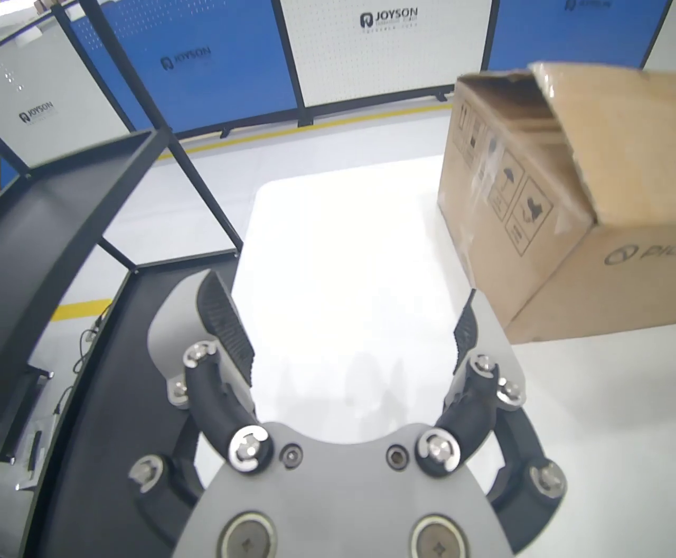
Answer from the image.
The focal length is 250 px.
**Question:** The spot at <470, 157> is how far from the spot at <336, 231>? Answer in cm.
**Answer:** 19.5

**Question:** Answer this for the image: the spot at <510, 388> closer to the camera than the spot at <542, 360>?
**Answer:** Yes.

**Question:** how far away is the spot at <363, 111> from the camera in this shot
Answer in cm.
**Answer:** 203.1

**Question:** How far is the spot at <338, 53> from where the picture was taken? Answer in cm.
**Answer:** 168.8

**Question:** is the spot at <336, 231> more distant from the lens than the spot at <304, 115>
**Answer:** No.

